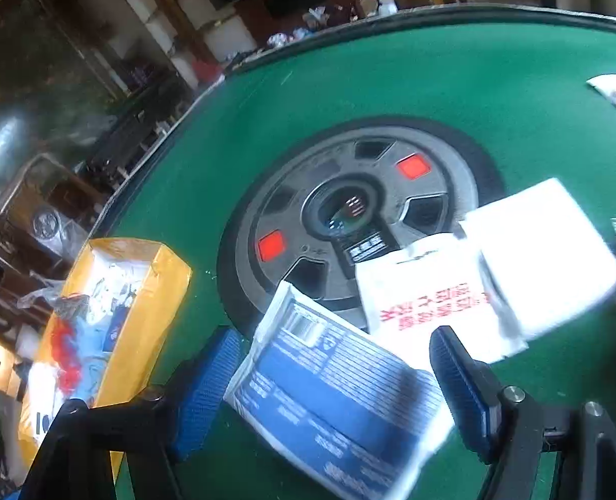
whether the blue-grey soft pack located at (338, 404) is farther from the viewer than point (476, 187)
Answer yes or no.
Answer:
No
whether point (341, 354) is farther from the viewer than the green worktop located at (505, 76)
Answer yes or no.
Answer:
No
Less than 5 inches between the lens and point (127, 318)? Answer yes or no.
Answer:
No
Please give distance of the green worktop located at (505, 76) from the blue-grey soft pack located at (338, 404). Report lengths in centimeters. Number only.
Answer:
32.7
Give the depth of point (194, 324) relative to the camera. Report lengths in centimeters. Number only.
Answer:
23.0
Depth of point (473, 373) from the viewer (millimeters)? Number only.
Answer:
75
